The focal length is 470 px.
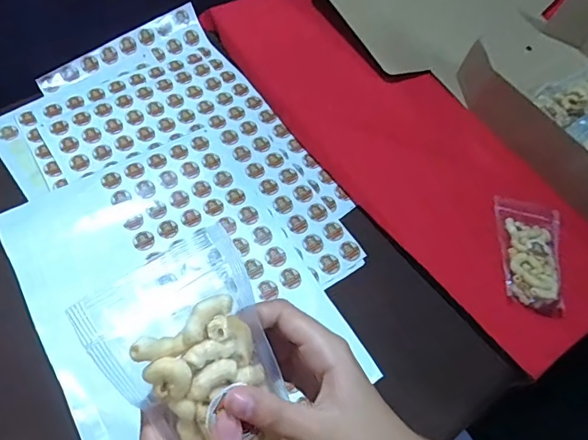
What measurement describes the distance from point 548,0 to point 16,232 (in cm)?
110.4

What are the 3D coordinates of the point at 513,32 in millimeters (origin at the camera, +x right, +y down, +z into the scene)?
(409, -357, 942)

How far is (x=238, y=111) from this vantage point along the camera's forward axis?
824 mm

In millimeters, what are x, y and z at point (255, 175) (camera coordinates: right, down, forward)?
(-67, -73, 762)

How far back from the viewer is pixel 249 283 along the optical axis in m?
0.676

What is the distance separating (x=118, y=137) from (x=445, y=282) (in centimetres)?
55.3

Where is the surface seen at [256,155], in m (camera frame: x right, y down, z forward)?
(-0.067, -0.108, 0.781)

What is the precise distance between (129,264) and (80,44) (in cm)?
42.4

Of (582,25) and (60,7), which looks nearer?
(60,7)

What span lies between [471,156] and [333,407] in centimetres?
63.4

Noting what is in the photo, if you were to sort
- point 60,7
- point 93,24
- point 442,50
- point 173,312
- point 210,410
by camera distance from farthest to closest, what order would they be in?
point 442,50
point 93,24
point 60,7
point 173,312
point 210,410

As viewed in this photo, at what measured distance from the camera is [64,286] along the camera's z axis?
2.045 ft

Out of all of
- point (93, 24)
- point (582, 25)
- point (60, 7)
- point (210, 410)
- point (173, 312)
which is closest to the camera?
point (210, 410)

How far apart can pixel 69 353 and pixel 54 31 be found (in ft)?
1.720

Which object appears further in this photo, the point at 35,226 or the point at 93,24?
the point at 93,24

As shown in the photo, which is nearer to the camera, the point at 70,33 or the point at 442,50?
the point at 70,33

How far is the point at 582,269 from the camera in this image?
0.756m

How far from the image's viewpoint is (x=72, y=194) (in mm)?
692

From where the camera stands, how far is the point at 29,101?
0.762 m

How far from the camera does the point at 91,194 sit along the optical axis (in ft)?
2.276

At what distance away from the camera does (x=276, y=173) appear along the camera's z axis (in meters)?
0.768

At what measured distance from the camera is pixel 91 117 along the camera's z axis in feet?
2.479

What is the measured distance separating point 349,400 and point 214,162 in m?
0.556
